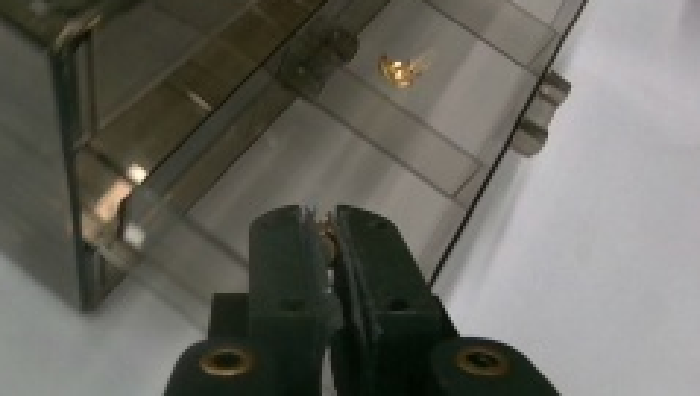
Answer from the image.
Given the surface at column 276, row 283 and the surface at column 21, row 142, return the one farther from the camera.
the surface at column 21, row 142
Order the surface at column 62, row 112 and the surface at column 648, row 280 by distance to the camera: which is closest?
the surface at column 62, row 112
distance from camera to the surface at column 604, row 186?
26.5 centimeters
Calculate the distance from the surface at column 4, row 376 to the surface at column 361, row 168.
13.3 centimeters
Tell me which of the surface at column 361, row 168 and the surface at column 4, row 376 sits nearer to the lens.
the surface at column 4, row 376
